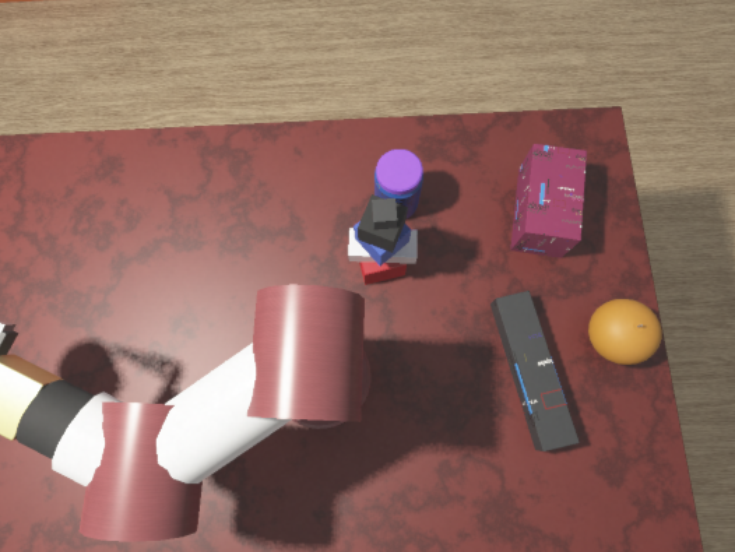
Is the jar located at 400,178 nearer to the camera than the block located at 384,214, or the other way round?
The block
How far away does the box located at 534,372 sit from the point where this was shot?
70.4cm
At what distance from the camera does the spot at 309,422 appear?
69.3cm
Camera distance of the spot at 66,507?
70.3cm
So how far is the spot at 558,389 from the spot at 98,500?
52.0cm
